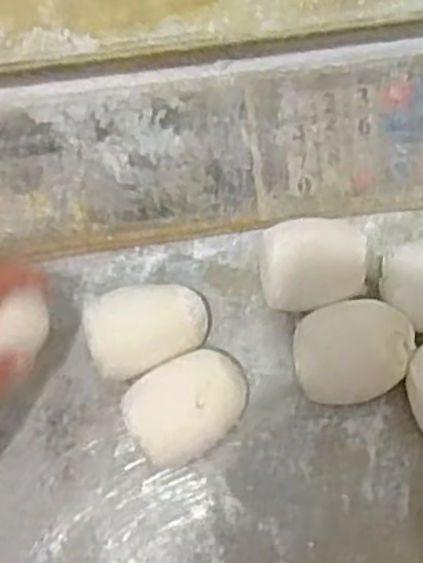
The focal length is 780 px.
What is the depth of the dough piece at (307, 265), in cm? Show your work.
Edges: (259, 265), (367, 265)
True size ≈ 6.3 cm
Apparent size = 367 − 259 = 108 px
Distance from the camera = focal length × true size ÷ apparent size = 780 × 6.3 ÷ 108 = 45.5 cm
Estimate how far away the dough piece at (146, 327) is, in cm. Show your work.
Edges: (81, 324), (210, 324)
True size ≈ 7.2 cm
Apparent size = 210 − 81 = 129 px
Distance from the camera = focal length × true size ÷ apparent size = 780 × 7.2 ÷ 129 = 43.5 cm
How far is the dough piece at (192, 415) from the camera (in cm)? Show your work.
Edges: (129, 435), (245, 377)
True size ≈ 7.1 cm
Apparent size = √((245 − 129)² + (435 − 377)²) = 130 px
Distance from the camera = focal length × true size ÷ apparent size = 780 × 7.1 ÷ 130 = 42.6 cm
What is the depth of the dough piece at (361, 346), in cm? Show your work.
Edges: (292, 346), (416, 346)
True size ≈ 6.9 cm
Apparent size = 416 − 292 = 124 px
Distance from the camera = focal length × true size ÷ apparent size = 780 × 6.9 ÷ 124 = 43.4 cm
